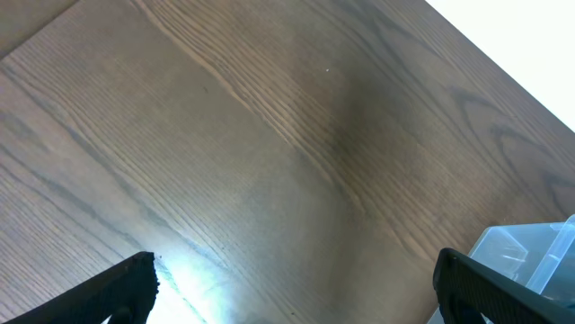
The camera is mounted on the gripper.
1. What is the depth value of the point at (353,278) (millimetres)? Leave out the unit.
407
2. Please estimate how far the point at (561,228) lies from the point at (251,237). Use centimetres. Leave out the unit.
36.7
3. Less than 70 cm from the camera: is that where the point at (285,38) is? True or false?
true
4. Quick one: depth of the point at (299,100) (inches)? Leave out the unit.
17.3
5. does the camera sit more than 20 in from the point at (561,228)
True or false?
false
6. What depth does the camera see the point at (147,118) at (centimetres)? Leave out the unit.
40.4
